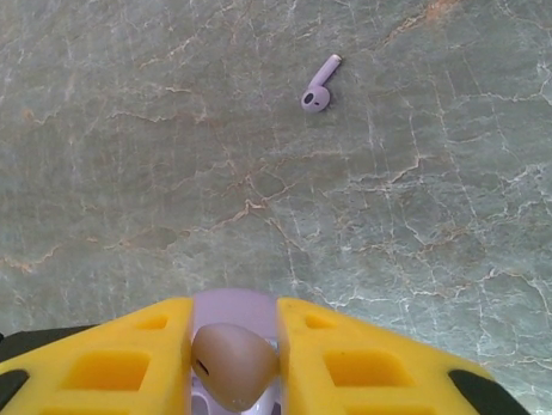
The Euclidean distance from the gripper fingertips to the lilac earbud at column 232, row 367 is 0.009 meters.
